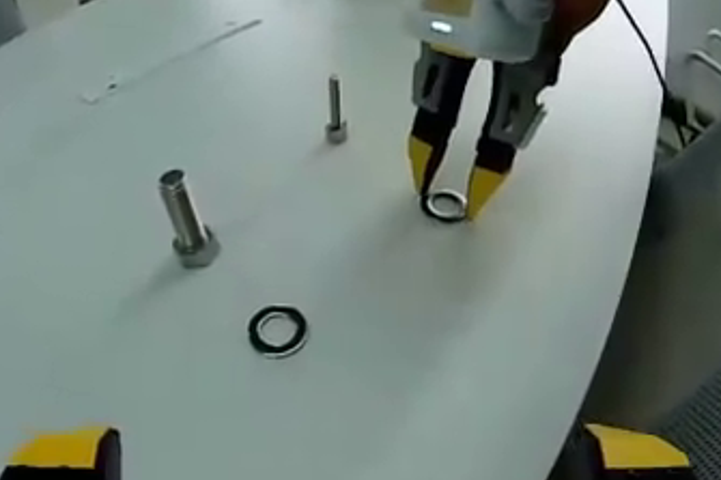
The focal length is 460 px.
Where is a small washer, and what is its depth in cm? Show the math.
Position in the image: (274, 313)
Edges: (248, 332), (306, 332)
Apparent size = 306 - 248 = 58 px
Actual size ≈ 3.4 cm
Depth = focal length * actual size / apparent size = 460 * 3.4 / 58 = 27.0 cm
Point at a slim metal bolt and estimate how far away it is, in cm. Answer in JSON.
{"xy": [196, 248], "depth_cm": 29.0}
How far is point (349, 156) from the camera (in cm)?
37.4
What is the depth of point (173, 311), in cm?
27.1
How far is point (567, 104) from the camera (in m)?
0.440
